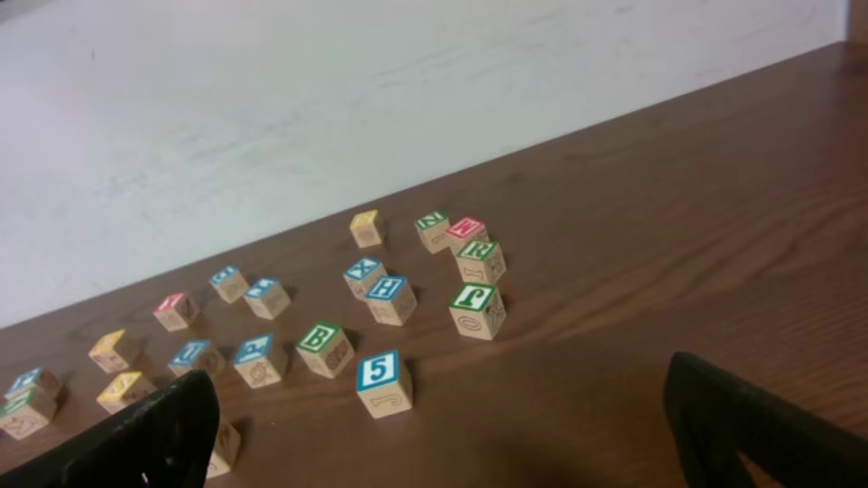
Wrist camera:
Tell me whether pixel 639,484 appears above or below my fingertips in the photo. below
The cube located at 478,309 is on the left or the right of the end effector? right
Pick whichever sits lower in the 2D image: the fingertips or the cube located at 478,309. the fingertips
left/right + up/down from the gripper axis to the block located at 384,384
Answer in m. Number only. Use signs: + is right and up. -0.031, -0.136
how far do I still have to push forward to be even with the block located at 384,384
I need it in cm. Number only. 15.4
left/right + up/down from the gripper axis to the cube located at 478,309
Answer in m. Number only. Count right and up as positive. 0.034, -0.108
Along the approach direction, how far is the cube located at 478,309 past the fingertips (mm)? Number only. 201
